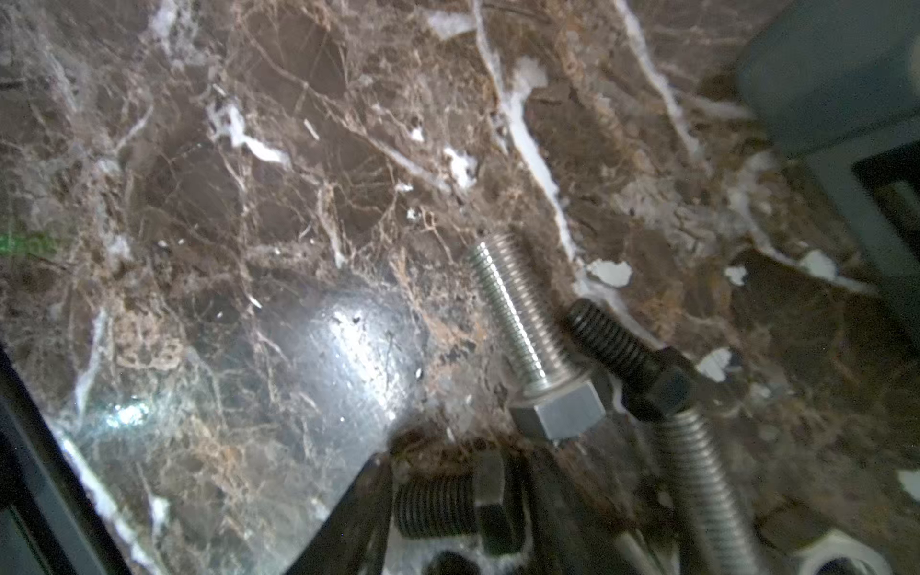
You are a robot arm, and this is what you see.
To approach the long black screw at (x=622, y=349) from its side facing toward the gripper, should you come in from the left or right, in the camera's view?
left
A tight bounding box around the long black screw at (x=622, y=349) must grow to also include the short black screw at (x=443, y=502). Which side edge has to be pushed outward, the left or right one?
left
